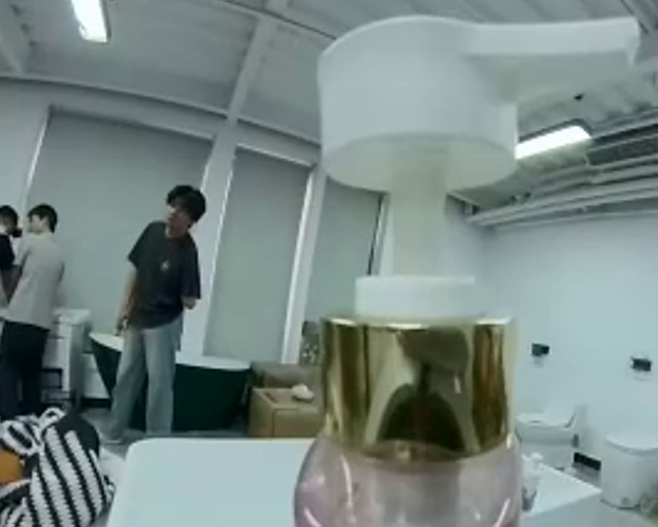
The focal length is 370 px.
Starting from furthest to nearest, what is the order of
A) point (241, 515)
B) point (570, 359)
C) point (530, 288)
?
1. point (530, 288)
2. point (570, 359)
3. point (241, 515)

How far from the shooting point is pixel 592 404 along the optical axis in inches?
109.37

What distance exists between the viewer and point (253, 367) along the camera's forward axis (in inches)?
124.87

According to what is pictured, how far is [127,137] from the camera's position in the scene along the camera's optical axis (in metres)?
3.518

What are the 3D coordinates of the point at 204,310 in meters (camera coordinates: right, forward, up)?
(-1.191, 3.579, -0.414)

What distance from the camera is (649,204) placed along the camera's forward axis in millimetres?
2732

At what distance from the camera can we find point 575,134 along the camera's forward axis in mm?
2313

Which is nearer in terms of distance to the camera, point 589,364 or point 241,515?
point 241,515

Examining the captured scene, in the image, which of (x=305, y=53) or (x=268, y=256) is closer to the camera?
(x=305, y=53)

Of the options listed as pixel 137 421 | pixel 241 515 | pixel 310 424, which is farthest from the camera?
pixel 137 421

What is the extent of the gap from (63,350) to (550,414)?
414.2 cm

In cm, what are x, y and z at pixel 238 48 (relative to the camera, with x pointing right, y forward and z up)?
(-73.2, 289.7, 167.6)

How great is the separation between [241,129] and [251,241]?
1098mm

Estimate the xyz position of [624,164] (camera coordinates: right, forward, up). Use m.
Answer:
(2.362, 2.555, 0.963)

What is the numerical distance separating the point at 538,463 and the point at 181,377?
8.664 feet

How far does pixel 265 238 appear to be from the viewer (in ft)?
12.847

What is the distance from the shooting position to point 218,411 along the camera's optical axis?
9.580ft

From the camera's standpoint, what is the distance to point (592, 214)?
10.901 ft

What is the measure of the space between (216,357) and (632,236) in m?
4.140

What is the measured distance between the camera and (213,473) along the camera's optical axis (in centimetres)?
101.4

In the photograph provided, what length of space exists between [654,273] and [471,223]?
7.865 ft

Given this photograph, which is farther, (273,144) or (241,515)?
(273,144)

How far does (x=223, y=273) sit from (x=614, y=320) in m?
3.788
